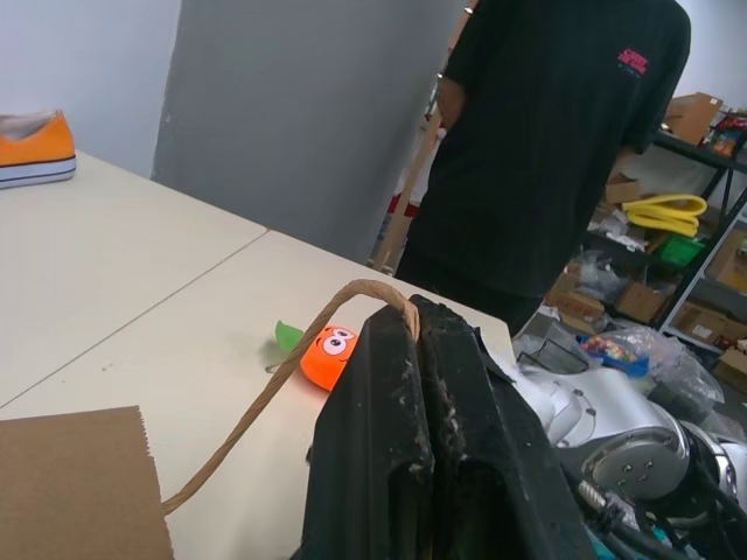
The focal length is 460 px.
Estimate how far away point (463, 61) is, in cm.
87.3
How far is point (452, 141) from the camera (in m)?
0.907
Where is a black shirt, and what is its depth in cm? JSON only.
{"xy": [549, 151], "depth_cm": 86.4}
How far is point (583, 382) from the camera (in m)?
0.266
